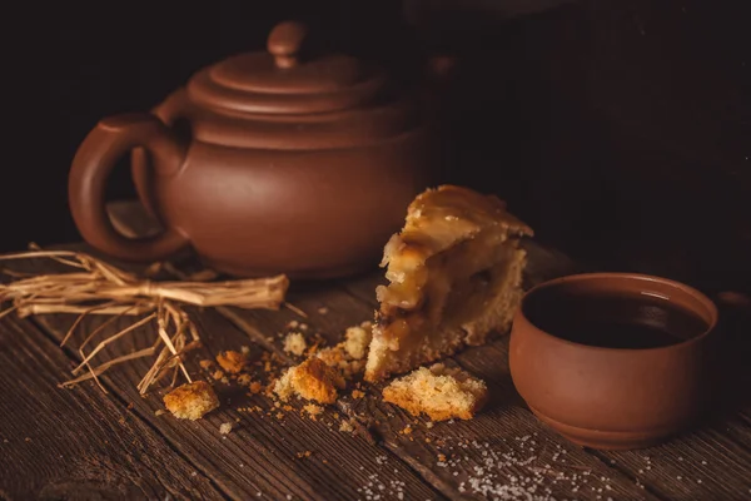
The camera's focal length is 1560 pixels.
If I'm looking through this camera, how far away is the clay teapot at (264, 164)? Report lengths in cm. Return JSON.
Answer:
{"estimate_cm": 60.3}
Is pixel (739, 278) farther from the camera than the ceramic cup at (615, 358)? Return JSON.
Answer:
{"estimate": true}
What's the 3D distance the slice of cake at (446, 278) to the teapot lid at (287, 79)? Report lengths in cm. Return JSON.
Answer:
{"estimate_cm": 10.7}
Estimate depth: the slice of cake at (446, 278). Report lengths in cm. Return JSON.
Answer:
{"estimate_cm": 56.5}
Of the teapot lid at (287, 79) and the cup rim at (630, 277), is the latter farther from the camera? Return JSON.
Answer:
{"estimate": false}
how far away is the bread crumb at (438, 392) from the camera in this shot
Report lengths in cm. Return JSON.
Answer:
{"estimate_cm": 53.7}
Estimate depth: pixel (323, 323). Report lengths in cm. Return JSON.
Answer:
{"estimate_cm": 60.8}
